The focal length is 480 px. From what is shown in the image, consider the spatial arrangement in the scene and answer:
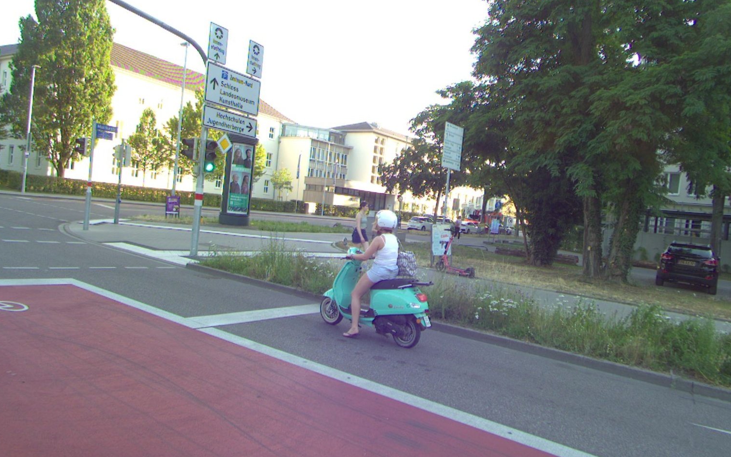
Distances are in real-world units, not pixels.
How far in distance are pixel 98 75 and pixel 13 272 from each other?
35941mm

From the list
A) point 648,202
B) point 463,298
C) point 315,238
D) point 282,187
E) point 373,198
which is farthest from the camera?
point 373,198

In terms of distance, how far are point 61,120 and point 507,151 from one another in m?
37.3

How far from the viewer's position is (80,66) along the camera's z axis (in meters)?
37.1

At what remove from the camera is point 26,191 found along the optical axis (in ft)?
114

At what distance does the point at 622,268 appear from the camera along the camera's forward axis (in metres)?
15.2

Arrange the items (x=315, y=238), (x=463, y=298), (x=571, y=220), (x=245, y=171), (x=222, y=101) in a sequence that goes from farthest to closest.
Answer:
(x=245, y=171) > (x=315, y=238) > (x=571, y=220) > (x=222, y=101) > (x=463, y=298)

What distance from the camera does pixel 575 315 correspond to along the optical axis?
777 centimetres

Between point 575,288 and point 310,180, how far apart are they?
2251 inches

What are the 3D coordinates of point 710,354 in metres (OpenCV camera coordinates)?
(4.24, 1.49, 5.87)

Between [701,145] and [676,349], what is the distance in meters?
8.59

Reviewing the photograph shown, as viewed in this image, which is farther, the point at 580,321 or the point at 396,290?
the point at 580,321

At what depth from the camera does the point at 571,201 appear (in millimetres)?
19594

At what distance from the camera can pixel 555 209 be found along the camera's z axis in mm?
20253

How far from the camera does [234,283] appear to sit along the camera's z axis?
381 inches

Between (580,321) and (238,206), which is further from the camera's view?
(238,206)

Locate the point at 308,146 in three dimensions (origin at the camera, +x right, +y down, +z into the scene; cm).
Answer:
(-868, -1208, 7311)

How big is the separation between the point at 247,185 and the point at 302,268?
51.0 ft

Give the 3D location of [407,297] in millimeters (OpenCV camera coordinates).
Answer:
(532, 828, 6031)

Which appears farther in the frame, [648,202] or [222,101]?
[648,202]

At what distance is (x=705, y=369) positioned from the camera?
6031mm

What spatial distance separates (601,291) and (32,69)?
4226 cm

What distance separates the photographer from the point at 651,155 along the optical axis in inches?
556
